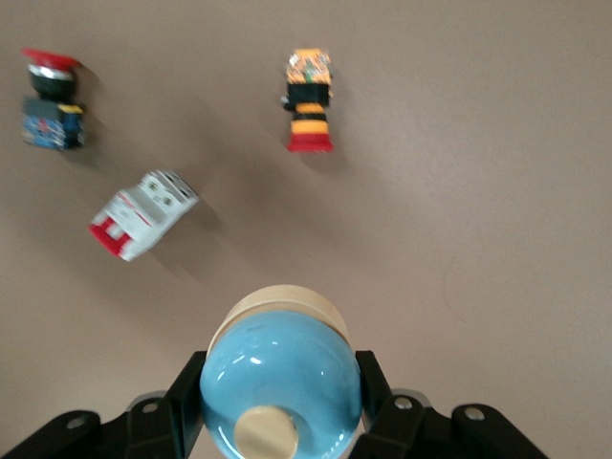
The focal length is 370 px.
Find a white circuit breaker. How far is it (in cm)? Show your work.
Position in the image: (143, 210)
Opposite edges: (106, 247), (178, 176)
Size in pixels = √((178 - 106)² + (247 - 176)²) = 101 px
Real size ≈ 8.6 cm
Distance = focal length · real size / size in pixels = 370 · 8.6 / 101 = 31.5 cm
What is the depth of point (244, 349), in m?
0.12
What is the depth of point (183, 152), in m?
0.34
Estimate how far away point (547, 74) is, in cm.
28.8
